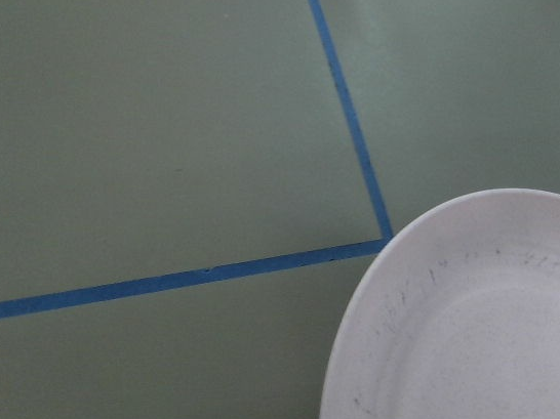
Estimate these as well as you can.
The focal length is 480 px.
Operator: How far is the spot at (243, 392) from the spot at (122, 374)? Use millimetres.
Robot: 73 millimetres
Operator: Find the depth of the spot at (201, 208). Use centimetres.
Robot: 33.7 centimetres
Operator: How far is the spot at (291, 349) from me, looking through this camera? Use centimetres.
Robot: 31.1 centimetres
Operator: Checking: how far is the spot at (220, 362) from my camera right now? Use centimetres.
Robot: 29.9 centimetres
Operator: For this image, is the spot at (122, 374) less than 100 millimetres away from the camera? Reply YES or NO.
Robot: NO
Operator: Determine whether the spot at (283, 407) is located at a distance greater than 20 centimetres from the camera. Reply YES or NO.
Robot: YES
